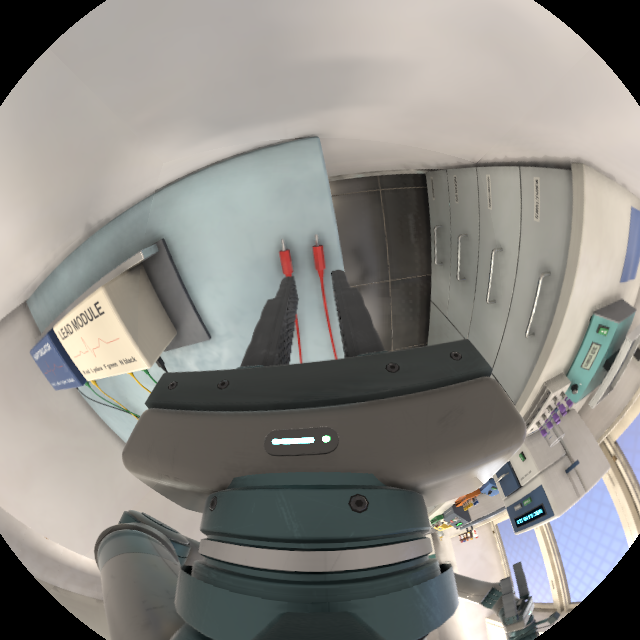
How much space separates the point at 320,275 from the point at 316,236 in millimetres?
46

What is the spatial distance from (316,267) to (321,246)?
2.5 cm

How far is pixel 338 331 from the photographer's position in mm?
318

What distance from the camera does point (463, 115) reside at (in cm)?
12.6

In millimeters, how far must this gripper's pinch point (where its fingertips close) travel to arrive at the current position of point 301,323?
112

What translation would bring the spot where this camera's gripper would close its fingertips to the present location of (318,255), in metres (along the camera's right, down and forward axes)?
(0.003, -0.041, 0.046)

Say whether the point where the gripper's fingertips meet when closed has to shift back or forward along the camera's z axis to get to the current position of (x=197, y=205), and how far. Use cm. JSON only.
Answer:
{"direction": "forward", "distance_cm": 2.0}

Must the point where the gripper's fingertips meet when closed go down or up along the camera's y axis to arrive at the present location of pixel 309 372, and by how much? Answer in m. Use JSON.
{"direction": "down", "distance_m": 0.048}

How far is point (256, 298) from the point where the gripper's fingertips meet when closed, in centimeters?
11.4

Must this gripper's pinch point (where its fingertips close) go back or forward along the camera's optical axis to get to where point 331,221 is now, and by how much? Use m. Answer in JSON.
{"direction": "forward", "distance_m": 0.038}

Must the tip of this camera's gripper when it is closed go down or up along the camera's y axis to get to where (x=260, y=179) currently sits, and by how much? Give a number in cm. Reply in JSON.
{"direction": "up", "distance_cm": 12.3}

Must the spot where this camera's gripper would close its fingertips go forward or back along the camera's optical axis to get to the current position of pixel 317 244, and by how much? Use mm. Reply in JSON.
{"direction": "forward", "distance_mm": 44}

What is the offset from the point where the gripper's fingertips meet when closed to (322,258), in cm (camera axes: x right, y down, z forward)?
(0.8, -3.9, 4.9)

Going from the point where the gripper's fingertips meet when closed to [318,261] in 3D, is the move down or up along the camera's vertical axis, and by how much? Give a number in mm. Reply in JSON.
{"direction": "up", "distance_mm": 35}

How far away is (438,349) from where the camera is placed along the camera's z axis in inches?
2.98

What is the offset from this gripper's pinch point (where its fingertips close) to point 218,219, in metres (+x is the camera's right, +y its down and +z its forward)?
(-0.114, -0.087, 0.031)

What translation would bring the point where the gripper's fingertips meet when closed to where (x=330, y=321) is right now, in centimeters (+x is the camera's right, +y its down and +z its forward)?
(1.9, 3.3, 10.4)

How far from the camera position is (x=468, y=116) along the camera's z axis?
0.413 ft

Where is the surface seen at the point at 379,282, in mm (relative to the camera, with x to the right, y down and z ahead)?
(300, -189, 1133)
